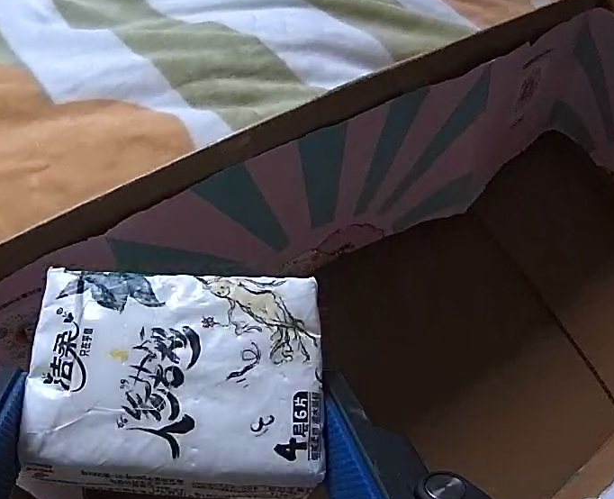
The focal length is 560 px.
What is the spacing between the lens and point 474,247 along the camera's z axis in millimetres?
264

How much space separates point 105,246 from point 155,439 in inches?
2.81

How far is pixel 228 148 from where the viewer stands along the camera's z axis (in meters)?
0.156

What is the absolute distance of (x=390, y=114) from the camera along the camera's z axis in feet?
0.596

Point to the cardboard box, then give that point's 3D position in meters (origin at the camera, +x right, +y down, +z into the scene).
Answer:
(485, 318), at (0.082, 0.031, 0.243)

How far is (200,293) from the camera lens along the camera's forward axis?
114 millimetres

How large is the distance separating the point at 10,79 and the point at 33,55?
3.4 centimetres

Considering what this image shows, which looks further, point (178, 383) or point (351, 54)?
point (351, 54)

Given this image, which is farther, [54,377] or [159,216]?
[159,216]

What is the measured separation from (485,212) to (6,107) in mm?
292

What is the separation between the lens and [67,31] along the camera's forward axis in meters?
0.375

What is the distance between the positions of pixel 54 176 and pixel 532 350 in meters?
0.255

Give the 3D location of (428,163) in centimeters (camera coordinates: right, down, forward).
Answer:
(4.9, -3.3, 21.7)

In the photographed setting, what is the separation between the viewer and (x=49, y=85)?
324 millimetres

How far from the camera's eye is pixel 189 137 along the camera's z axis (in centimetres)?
29.3

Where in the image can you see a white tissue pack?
[176,385]

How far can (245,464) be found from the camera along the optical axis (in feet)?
0.320

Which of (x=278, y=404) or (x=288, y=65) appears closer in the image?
(x=278, y=404)

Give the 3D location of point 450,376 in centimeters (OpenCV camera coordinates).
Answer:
(6.3, 5.3, 22.8)
